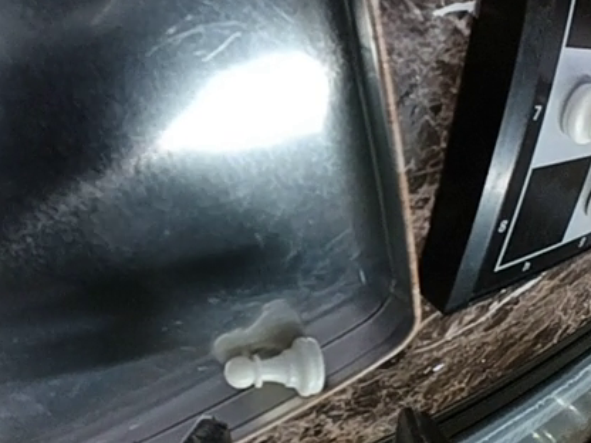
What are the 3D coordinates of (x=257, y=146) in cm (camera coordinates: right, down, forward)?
(-0.7, -1.4, 9.2)

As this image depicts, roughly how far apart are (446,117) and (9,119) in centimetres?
9.4

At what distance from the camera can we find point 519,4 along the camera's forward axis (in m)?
0.09

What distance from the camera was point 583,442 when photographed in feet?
1.92

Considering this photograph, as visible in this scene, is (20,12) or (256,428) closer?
(20,12)

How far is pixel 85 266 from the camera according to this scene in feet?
0.29

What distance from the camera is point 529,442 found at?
1.140 feet

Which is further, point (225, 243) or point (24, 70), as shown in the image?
point (225, 243)

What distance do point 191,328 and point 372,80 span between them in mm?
69

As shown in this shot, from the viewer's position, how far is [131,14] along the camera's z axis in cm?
6.8

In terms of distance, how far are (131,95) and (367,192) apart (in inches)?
2.29

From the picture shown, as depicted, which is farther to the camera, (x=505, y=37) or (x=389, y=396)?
(x=389, y=396)

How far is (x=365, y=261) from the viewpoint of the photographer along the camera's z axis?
0.12 m

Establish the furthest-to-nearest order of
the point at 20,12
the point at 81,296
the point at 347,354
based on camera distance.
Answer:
the point at 347,354, the point at 81,296, the point at 20,12

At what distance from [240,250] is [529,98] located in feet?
0.24

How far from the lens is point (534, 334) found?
8.64 inches

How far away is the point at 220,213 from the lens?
3.81 inches

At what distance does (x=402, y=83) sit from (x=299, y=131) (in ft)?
0.09

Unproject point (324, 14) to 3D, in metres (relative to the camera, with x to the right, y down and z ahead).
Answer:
(0.005, -0.037, 0.083)

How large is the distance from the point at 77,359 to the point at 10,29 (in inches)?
2.88

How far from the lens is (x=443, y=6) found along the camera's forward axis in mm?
94

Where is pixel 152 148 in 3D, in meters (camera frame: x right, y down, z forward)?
(-0.025, -0.013, 0.083)

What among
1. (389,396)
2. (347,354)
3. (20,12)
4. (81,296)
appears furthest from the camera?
(389,396)
